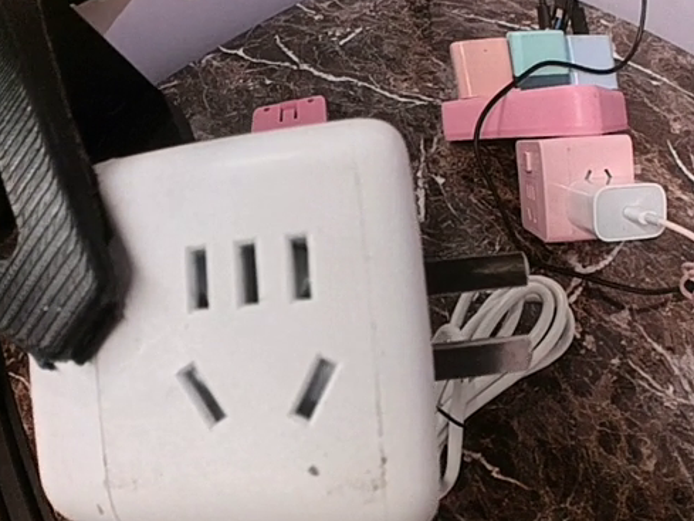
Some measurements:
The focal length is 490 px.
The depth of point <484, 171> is 35 cm.
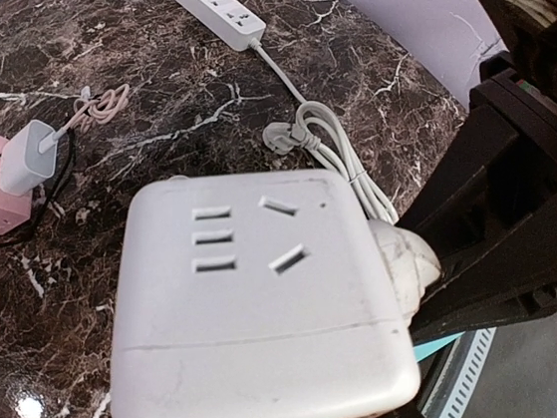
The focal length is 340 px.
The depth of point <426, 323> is 9 cm.
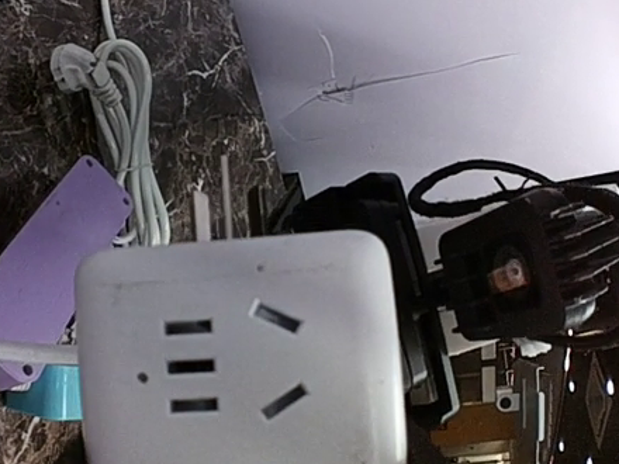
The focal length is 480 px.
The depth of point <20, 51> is 27 cm.
